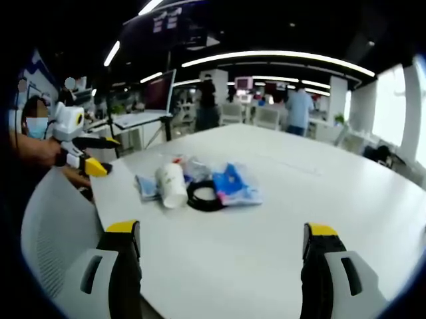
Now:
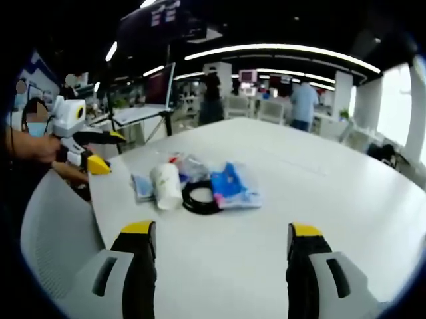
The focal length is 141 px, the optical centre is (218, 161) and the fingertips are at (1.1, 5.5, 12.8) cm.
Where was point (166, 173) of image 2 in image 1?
[172, 172]
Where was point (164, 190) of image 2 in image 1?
[170, 188]
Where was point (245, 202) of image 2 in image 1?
[247, 198]
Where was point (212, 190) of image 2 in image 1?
[215, 189]
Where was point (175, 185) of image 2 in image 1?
[180, 183]
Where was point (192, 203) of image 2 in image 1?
[196, 201]
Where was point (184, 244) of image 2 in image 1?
[189, 240]
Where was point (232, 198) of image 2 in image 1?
[235, 195]
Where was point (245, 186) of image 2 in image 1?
[247, 184]
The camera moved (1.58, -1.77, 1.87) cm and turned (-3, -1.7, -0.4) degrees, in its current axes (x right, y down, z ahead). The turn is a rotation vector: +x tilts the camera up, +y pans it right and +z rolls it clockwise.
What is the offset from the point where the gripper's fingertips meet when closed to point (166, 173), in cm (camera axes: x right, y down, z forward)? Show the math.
In image 1: (172, 172)
Lens distortion: small
Without the rotation = (172, 172) rotated by (3, 1.7, 0.4) degrees = (177, 164)
Parallax in x = 177 - 166 = 11 px
Pixels from centre = 177 - 218 = -41 px
Depth = (focal length * move right - pixels from centre * move ahead) / parallax = (141 * 1.58 - (-41) * 1.87) / 11 = (222.78 - (-76.67)) / 11 = 299.45 / 11 = 27.2 cm
Right of the camera ~ -10.6 cm
Down from the camera ~ 2.3 cm
From the fingertips = (right, down, depth) - fingertips = (-10.6, 2.3, 27.2) - (1.1, 5.5, 12.8) = (-11.7, -3.2, 14.4) cm
Is that point where the fingertips would close? no
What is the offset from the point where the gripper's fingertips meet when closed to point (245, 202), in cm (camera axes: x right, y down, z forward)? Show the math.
In image 1: (247, 198)
Lens distortion: small
Without the rotation = (247, 198) rotated by (3, 1.7, 0.4) degrees = (251, 191)
Parallax in y = 191 - 202 = -11 px
Pixels from centre = 191 - 161 = 30 px
Depth = (focal length * move down - pixels from centre * move ahead) / parallax = (141 * (-1.77) - 30 * 1.87) / (-11) = (-249.57 - 56.1) / (-11) = -305.67 / (-11) = 27.8 cm
Right of the camera ~ 5.5 cm
Down from the camera ~ 8.3 cm
From the fingertips = (right, down, depth) - fingertips = (5.5, 8.3, 27.8) - (1.1, 5.5, 12.8) = (4.4, 2.8, 15.0) cm
Is that point where the fingertips would close? no
